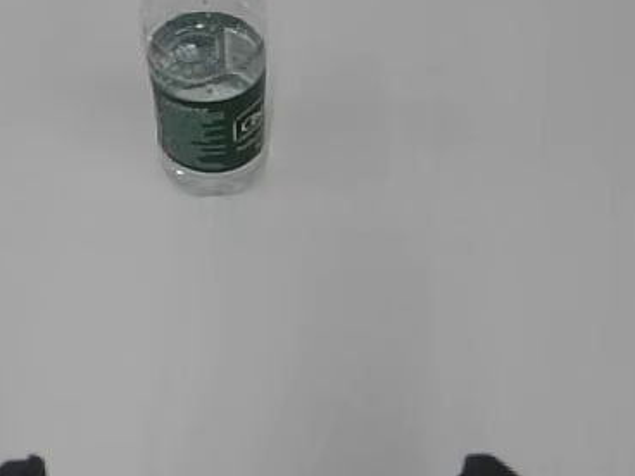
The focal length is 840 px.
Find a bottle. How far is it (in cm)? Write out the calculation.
Position in the image: (202, 14)
Endpoints: (147, 60), (265, 59)
Apparent size = sqrt((265 - 147)**2 + (60 - 59)**2) = 118 px
Actual size ~ 5.5 cm
Distance from the camera = focal length * actual size / apparent size = 840 * 5.5 / 118 = 39.2 cm
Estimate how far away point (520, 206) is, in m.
0.464
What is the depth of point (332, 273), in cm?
44.6
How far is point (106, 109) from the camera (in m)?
0.499
